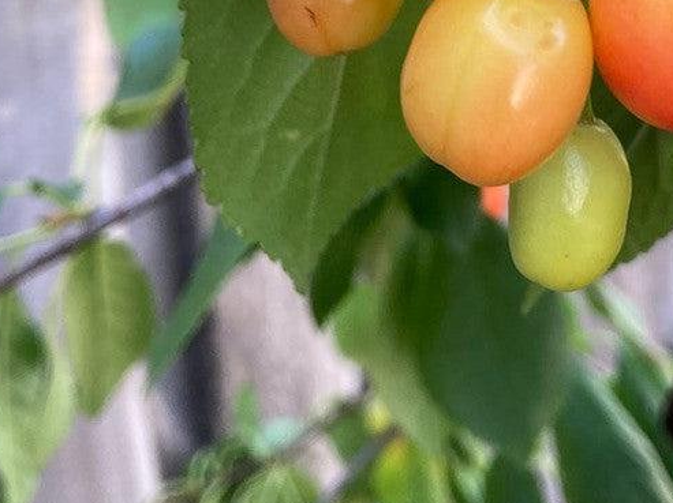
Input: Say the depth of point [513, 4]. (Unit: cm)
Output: Close to 16.6 centimetres.
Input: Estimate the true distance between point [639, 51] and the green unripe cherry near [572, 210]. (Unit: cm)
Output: About 1.6 centimetres apart.
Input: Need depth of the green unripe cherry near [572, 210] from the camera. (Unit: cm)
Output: 17.5 centimetres or so.
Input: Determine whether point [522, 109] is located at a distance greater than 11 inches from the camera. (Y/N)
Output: N
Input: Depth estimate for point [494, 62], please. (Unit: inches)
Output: It's 6.5 inches away.
